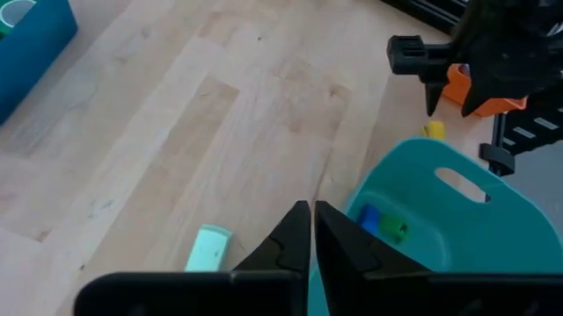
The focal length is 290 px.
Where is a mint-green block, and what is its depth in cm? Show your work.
Position in the image: (208, 248)
Edge pixels: (193, 245), (224, 256)
Size in pixels = sqrt((224 - 193)**2 + (256 - 245)**2) = 33 px
True size ~ 3.0 cm
Depth = focal length * true size / size in pixels = 290 * 3.0 / 33 = 26.4 cm
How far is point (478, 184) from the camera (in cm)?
27.8
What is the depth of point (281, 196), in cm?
33.9
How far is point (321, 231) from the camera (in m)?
0.091
